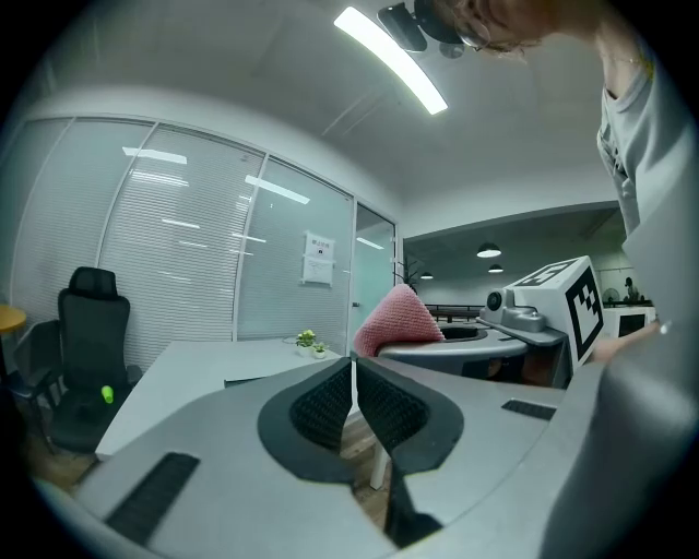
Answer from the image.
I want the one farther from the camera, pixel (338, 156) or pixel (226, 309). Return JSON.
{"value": "pixel (338, 156)"}
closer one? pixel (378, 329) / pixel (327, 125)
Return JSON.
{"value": "pixel (378, 329)"}
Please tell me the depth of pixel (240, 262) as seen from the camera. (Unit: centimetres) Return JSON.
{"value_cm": 106.9}
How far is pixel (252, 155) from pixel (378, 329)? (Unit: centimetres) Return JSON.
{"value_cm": 170.0}
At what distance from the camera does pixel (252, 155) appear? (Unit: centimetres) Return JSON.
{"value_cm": 110.2}
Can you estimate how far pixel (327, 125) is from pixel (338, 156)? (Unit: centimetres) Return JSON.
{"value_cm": 48.6}
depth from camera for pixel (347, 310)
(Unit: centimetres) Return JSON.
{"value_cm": 172.5}
